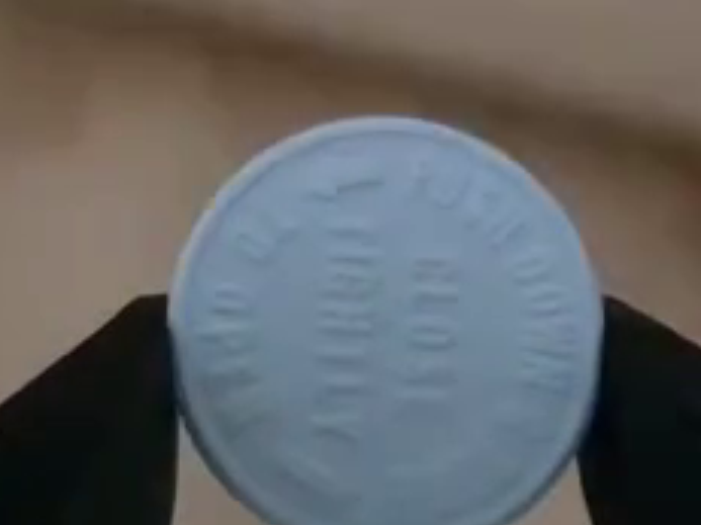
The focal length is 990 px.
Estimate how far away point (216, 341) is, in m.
0.10
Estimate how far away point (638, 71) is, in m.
0.28
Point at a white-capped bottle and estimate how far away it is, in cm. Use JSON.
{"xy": [386, 332], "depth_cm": 9.7}
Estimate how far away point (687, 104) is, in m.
0.27
